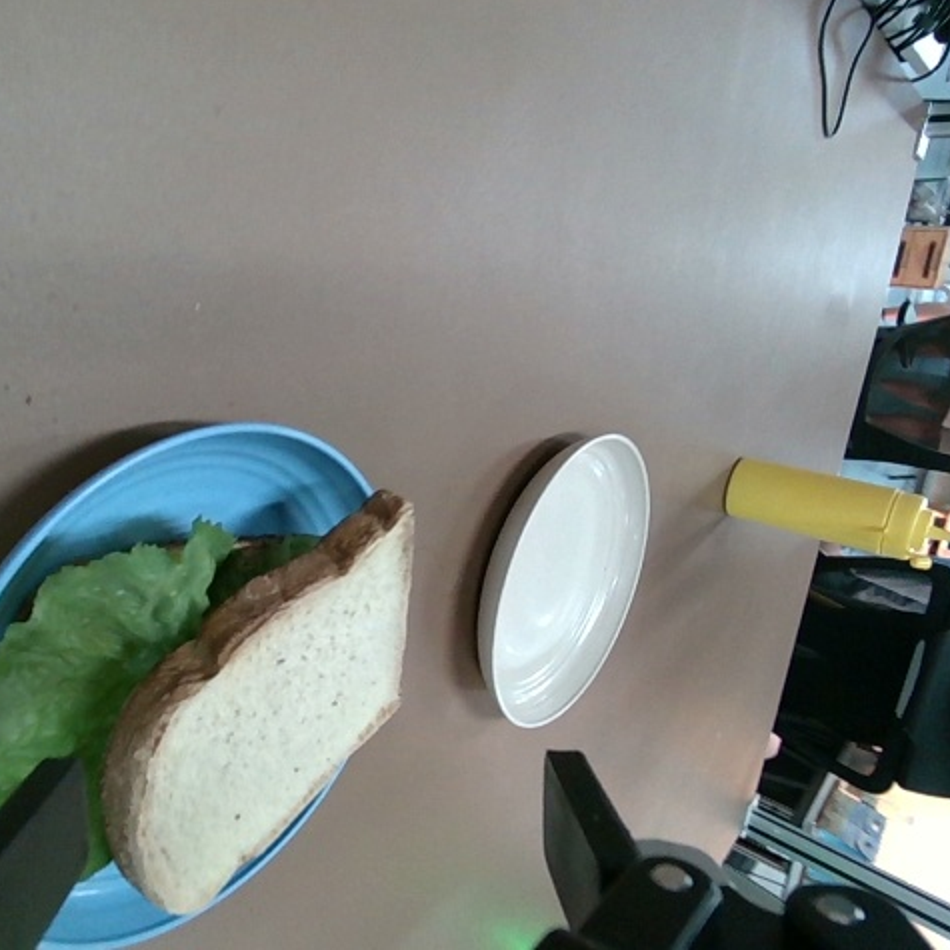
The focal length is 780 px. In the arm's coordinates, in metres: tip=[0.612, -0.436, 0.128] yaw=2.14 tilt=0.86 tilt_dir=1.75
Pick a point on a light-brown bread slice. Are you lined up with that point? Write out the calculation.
Light-brown bread slice: pixel (245, 721)
Going straight down, the gripper lands at: (76, 605)
Error right in the image ≈ 0.027 m
Error up in the image ≈ -0.037 m
Image right, in the arm's axes = (cos(yaw), sin(yaw)) = (cos(2.14), sin(2.14)) = (-0.539, 0.842)
Image up, in the arm's axes = (-sin(yaw), cos(yaw)) = (-0.842, -0.539)
Move = error right × image right + error up × image up = 0.027 × (-0.539, 0.842) + (-0.037) × (-0.842, -0.539) = (0.017, 0.043) m
Target = tip + move = (0.612, -0.436) + (0.017, 0.043) = (0.629, -0.393) m
Length of the move = √(0.017² + 0.043²) = 0.046 m
Lined up (within 0.02 m)? 0.046 ≥ 0.02, so no
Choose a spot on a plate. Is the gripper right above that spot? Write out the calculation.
Plate: pixel (565, 569)
Going straight down, the gripper lands at: (76, 605)
Error right in the image ≈ 0.354 m
Error up in the image ≈ -0.143 m (measured in the arm's xy plane; from this camera angle, the point appears above the landing spot)
Image right, in the arm's axes = (cos(yaw), sin(yaw)) = (cos(2.14), sin(2.14)) = (-0.539, 0.842)
Image up, in the arm's axes = (-sin(yaw), cos(yaw)) = (-0.842, -0.539)
Move = error right × image right + error up × image up = 0.354 × (-0.539, 0.842) + (-0.143) × (-0.842, -0.539) = (-0.070, 0.375) m
Target = tip + move = (0.612, -0.436) + (-0.070, 0.375) = (0.542, -0.061) m
Length of the move = √((-0.070)² + 0.375²) = 0.381 m
Lined up (within 0.02 m)? 0.381 ≥ 0.02, so no
